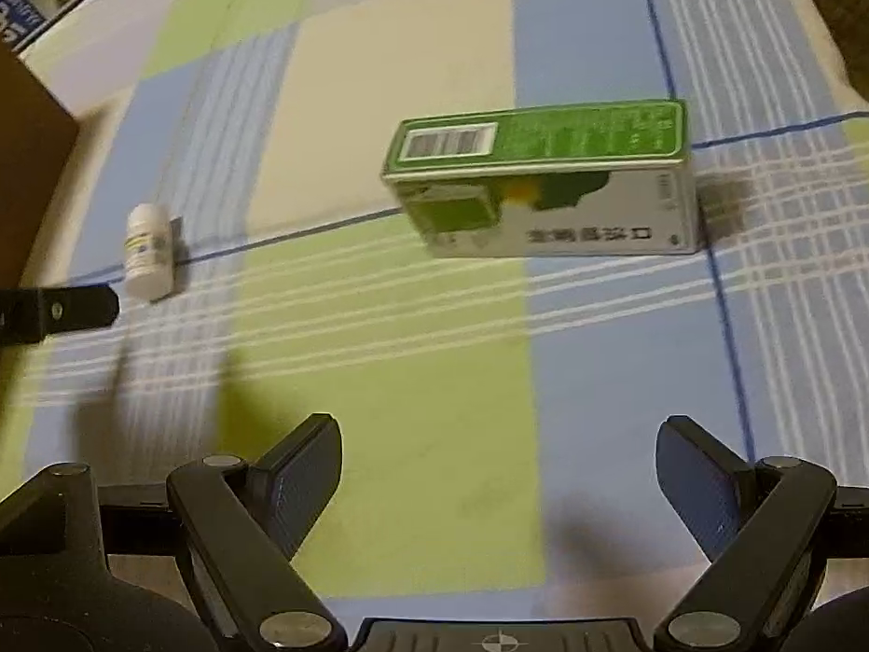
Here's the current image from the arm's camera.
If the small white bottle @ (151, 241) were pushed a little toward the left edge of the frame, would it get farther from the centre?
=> yes
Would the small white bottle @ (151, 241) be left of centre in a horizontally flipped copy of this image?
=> no
